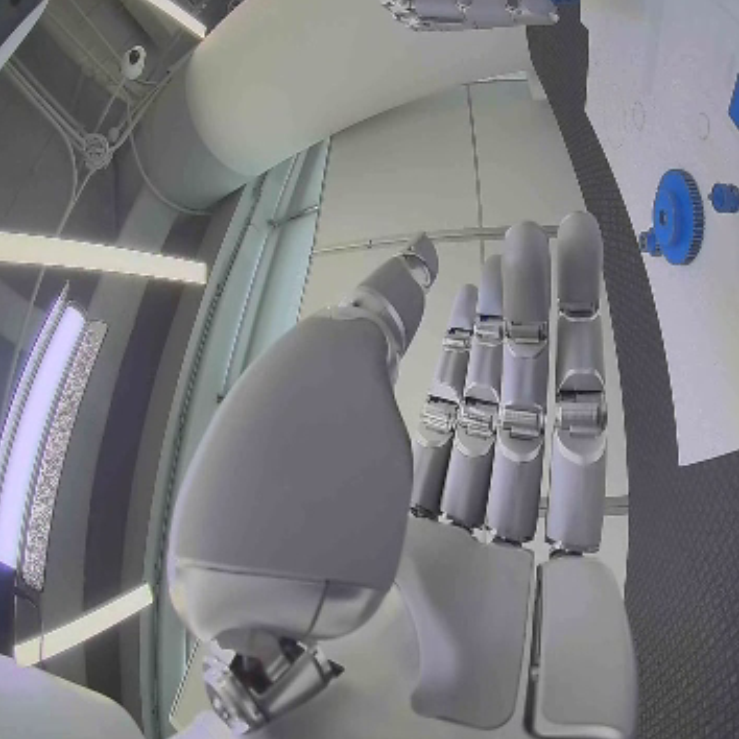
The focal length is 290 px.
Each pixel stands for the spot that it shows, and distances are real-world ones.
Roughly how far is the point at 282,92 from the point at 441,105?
88.7 cm

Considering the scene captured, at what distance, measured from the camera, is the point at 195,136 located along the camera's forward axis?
1.178m

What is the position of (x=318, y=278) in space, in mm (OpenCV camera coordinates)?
(-250, -351, 1331)

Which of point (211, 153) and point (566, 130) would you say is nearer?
point (566, 130)

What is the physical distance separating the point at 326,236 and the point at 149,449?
141.2cm

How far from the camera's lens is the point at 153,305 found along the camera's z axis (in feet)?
4.770

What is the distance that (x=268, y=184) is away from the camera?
2.021 meters

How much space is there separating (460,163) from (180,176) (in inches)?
63.34

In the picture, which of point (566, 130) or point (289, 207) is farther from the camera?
point (289, 207)

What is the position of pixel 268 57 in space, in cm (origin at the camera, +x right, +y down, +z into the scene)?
(-46.5, -108.7, 90.6)

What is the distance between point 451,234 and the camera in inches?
44.33

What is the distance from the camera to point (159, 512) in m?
1.299

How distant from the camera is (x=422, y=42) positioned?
83.9 cm

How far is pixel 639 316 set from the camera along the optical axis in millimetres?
225

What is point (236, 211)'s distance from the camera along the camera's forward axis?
1.667m

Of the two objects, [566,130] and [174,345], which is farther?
[174,345]

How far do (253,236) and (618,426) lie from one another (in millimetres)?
2305

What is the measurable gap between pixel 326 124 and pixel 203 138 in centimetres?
69.2

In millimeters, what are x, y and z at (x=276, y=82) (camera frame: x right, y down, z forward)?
(-444, -1046, 1003)

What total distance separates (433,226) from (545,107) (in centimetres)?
91.0

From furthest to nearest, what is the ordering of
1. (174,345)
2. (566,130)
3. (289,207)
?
(289,207) → (174,345) → (566,130)

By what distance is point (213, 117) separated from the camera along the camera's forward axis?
1113mm

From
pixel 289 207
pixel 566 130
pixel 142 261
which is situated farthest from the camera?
pixel 289 207
